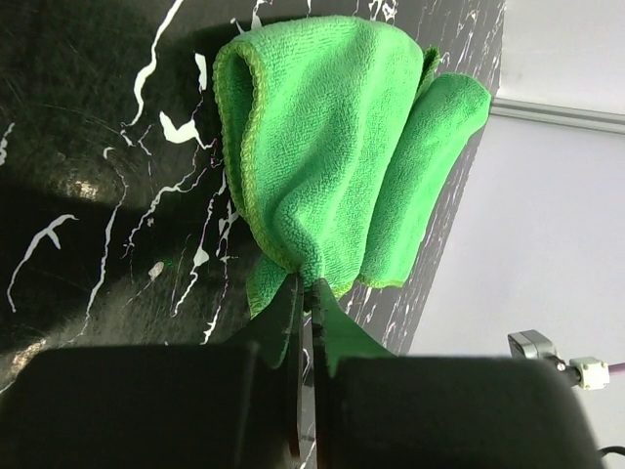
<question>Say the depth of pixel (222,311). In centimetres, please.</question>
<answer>The camera is 17.2 cm from pixel (222,311).</answer>
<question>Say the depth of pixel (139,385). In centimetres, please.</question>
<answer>The camera is 3.1 cm from pixel (139,385).</answer>
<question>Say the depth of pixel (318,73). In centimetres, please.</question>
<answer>The camera is 15.3 cm from pixel (318,73).</answer>
